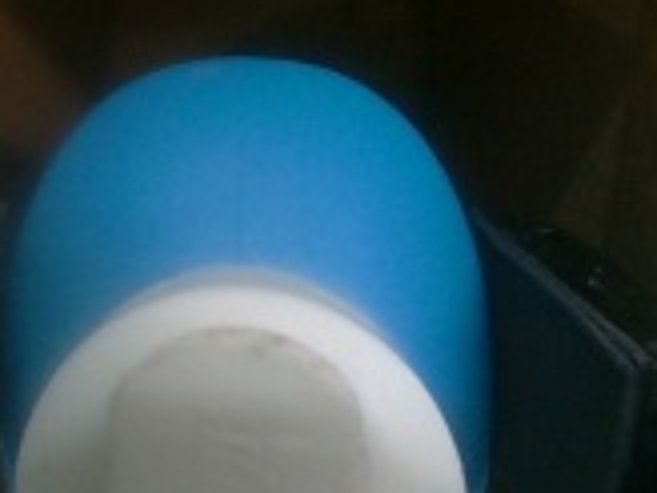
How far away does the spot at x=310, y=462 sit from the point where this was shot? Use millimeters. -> 65 mm
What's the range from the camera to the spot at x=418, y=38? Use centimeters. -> 24.8 cm
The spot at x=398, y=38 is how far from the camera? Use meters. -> 0.248 m
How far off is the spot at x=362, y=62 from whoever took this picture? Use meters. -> 0.249 m
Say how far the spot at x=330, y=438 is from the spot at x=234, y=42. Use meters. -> 0.197 m
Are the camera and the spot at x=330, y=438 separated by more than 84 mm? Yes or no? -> no
